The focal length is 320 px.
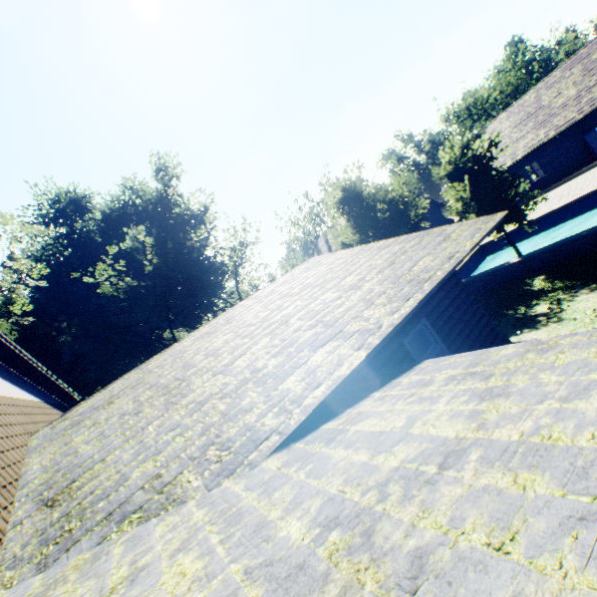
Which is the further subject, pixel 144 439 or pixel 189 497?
pixel 144 439

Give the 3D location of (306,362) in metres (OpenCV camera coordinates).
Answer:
(0.13, 1.03, 5.11)

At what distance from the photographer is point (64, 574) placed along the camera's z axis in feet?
10.0

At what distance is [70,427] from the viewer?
290 inches

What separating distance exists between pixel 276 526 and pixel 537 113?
36.8 m

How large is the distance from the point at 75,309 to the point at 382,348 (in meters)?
41.5

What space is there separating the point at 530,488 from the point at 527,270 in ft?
46.4

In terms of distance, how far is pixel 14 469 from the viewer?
598cm

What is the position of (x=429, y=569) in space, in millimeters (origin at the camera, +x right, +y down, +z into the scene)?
(534, 1109, 1270)

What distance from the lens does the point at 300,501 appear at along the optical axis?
228cm

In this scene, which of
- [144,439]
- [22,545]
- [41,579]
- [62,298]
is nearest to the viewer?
[41,579]

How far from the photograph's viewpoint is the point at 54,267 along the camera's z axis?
126ft

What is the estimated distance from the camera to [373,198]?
1782 cm

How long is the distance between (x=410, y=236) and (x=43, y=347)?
3747cm

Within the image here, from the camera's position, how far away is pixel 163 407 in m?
6.02

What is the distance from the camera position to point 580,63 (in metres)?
25.0

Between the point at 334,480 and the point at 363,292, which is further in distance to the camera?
the point at 363,292

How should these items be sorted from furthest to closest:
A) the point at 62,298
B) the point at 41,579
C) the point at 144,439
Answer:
the point at 62,298 > the point at 144,439 > the point at 41,579

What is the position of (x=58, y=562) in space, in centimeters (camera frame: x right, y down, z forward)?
(-257, 283, 343)

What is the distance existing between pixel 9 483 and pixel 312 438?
5638 mm

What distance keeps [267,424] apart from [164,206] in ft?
160

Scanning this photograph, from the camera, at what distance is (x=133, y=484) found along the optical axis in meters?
4.13

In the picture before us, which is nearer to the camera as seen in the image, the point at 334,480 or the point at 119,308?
the point at 334,480
